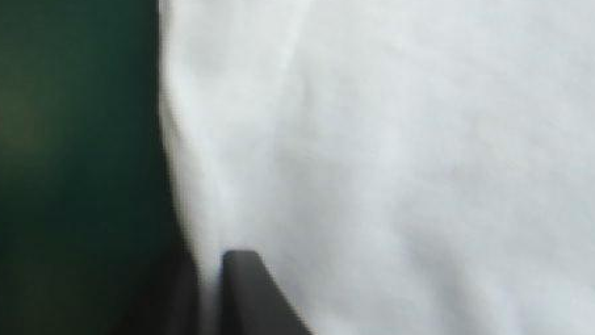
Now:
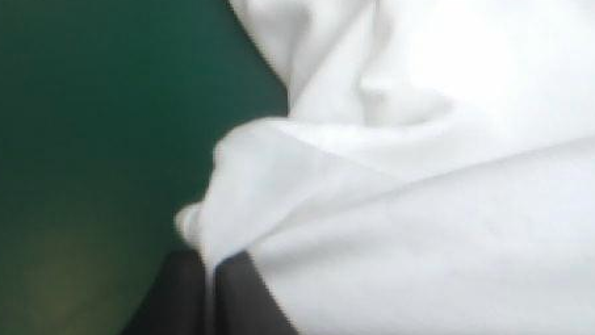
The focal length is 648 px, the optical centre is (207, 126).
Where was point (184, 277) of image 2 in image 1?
on the gripper
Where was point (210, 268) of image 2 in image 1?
on the gripper
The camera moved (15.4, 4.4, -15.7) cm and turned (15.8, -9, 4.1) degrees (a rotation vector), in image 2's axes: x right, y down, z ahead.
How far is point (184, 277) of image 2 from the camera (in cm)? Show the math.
Match in image 1: it moves with the camera, so can't triangulate
Estimated depth ≈ 10.3 cm
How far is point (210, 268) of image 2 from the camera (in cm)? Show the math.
Match in image 1: it moves with the camera, so can't triangulate
Estimated depth ≈ 10.8 cm
